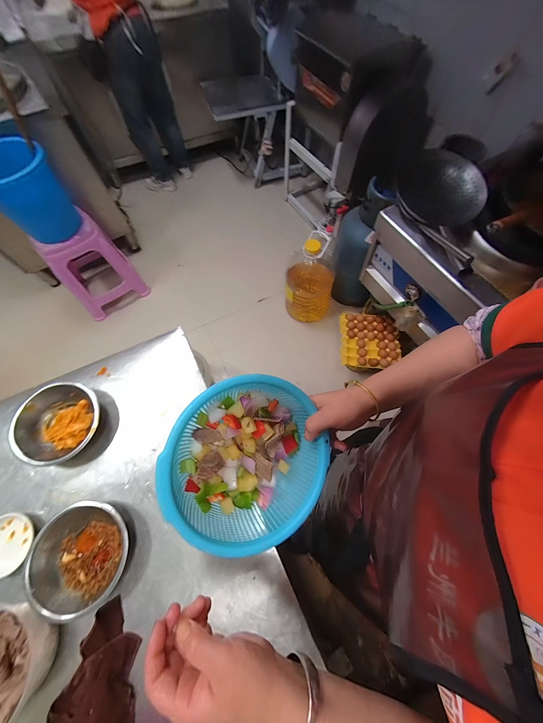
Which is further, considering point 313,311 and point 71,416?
point 313,311

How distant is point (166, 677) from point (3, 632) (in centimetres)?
43.4

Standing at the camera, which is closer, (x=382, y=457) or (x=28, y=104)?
(x=382, y=457)

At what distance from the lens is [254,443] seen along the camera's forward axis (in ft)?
1.098

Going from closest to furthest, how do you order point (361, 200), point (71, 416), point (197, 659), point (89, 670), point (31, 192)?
point (197, 659) → point (89, 670) → point (71, 416) → point (31, 192) → point (361, 200)

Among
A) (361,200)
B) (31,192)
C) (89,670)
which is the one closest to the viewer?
(89,670)

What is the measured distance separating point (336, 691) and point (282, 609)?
0.785 ft

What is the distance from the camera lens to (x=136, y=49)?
1.468 m

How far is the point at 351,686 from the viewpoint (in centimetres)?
25.5

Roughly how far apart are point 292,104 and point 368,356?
1.668m

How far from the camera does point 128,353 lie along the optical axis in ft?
2.110

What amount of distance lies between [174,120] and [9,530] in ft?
8.880

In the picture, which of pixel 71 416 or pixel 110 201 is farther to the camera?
pixel 110 201

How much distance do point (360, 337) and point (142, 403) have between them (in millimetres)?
1021

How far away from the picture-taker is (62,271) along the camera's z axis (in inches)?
52.28

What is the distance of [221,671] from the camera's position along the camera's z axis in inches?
8.79

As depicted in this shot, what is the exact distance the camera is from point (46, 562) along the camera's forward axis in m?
0.461

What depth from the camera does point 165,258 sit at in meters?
1.773

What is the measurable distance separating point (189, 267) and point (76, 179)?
0.712 metres

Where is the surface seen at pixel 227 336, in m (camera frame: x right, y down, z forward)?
(-0.257, -0.148, 1.520)

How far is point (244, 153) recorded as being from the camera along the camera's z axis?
7.533ft

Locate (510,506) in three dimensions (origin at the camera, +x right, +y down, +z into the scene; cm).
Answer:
(15.6, 9.4, 16.5)

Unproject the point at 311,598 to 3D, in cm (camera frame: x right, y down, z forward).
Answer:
(16.4, 95.8, 103.8)
